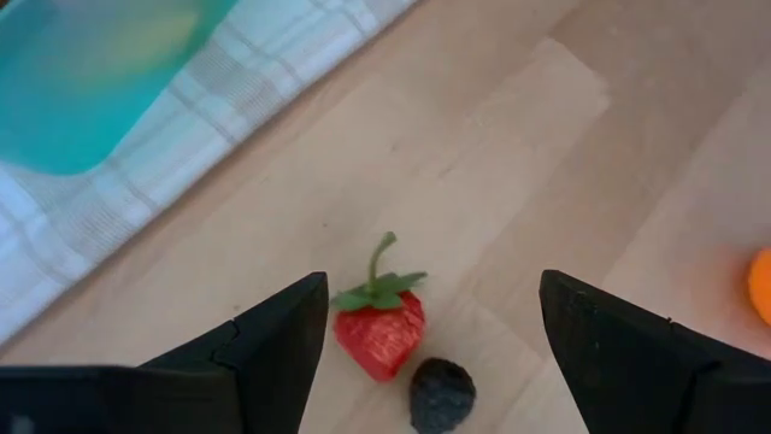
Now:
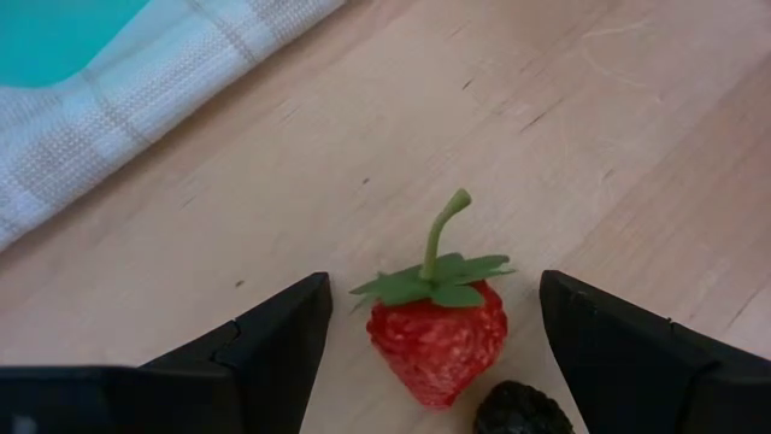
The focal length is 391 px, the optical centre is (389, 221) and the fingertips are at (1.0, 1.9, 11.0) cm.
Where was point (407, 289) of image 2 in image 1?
[356, 300]
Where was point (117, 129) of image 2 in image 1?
[140, 202]
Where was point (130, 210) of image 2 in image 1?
[151, 261]
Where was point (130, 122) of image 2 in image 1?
[149, 196]
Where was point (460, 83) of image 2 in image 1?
[389, 146]
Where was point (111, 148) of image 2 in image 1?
[136, 217]
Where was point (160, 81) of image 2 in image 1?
[169, 165]
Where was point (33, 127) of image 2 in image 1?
[75, 205]
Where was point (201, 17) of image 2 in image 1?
[194, 114]
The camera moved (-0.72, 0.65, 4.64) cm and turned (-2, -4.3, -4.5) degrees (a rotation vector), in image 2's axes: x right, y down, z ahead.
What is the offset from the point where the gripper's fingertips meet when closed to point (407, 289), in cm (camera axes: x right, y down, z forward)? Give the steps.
Same point in image 1: (356, 300)
Lens distortion: small
Without the rotation = (356, 300) rotated by (2, 4.3, 4.5) degrees = (380, 284)
Shift in x = 380 - 407 = -27 px
Pixels from centre = 380 - 389 = -9 px
Depth = (focal length · move right - pixels from centre · move ahead) / shift = (391 · (-0.72) - (-9) · 4.64) / (-27) = (-281.52 - (-41.76)) / (-27) = -239.76 / (-27) = 8.9 cm
Right of the camera = (x - centre x) · depth / focal length = (407 - 389) · 8.9 / 391 = 0.4 cm
Down from the camera = (y - centre y) · depth / focal length = (289 - 221) · 8.9 / 391 = 1.5 cm
From the fingertips = (right, down, depth) - fingertips = (0.4, 1.5, 8.9) - (1.0, 1.9, 11.0) = (-0.6, -0.4, -2.1) cm
Between the fingers? maybe
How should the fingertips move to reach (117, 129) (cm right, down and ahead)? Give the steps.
Same point in image 1: (140, 202)
Lens distortion: small
Without the rotation = (140, 202) rotated by (2, 4.3, 4.5) degrees = (181, 172)
Shift in x = 181 - 117 = 64 px
Pixels from centre = 181 - 389 = -208 px
Depth = (focal length · move right - pixels from centre · move ahead) / shift = (391 · (-0.72) - (-208) · 4.64) / 64 = (-281.52 - (-965.12)) / 64 = 683.6 / 64 = 10.7 cm
Right of the camera = (x - centre x) · depth / focal length = (117 - 389) · 10.7 / 391 = -7.4 cm
Down from the camera = (y - centre y) · depth / focal length = (129 - 221) · 10.7 / 391 = -2.5 cm
From the fingertips = (right, down, depth) - fingertips = (-7.4, -2.5, 10.7) - (1.0, 1.9, 11.0) = (-8.4, -4.4, -0.3) cm
Between the fingers? no
